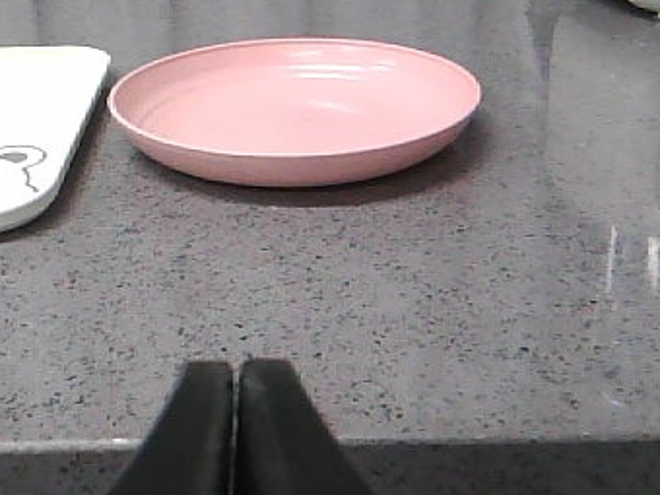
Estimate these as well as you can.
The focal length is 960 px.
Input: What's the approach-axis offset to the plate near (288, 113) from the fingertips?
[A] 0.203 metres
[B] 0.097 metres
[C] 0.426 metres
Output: C
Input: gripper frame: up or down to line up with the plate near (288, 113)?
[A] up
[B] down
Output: B
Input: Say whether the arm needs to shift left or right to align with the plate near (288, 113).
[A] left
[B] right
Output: B
